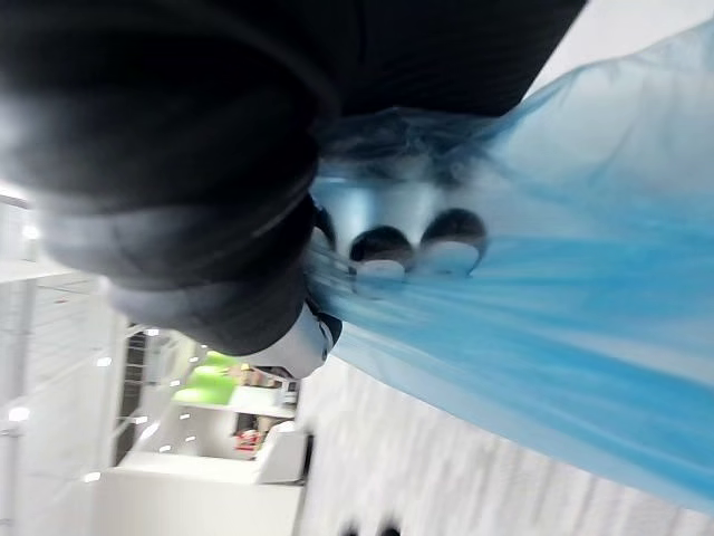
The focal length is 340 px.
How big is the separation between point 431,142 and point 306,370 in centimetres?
7.3

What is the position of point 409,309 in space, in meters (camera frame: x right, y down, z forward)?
(0.019, 0.009, 0.104)

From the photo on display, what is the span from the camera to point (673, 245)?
0.215 ft

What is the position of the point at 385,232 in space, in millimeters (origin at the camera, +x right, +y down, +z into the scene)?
(11, -14, 95)

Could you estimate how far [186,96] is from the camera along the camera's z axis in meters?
0.03

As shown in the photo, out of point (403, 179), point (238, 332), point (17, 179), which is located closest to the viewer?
point (17, 179)

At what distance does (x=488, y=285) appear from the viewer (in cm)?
9.4

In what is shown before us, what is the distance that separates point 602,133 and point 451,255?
0.04 meters

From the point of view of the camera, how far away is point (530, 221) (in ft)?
0.29

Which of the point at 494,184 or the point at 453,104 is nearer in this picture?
the point at 453,104

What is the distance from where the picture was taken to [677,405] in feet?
0.20

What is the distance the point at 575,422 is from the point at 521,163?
0.212 ft

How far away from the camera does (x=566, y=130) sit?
8.2 cm

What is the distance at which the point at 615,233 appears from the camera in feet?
0.24

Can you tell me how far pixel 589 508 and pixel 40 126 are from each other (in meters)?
0.11

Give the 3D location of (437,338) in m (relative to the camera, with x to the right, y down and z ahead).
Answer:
(0.028, 0.018, 0.106)

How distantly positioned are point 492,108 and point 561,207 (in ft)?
0.17

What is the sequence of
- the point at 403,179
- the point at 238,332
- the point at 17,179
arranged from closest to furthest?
1. the point at 17,179
2. the point at 238,332
3. the point at 403,179

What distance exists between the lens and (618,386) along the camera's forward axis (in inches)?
2.75

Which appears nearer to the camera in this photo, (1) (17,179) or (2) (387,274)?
(1) (17,179)

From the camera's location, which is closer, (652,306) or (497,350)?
(652,306)

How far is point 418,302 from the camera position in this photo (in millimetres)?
117

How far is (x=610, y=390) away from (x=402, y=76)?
0.249ft
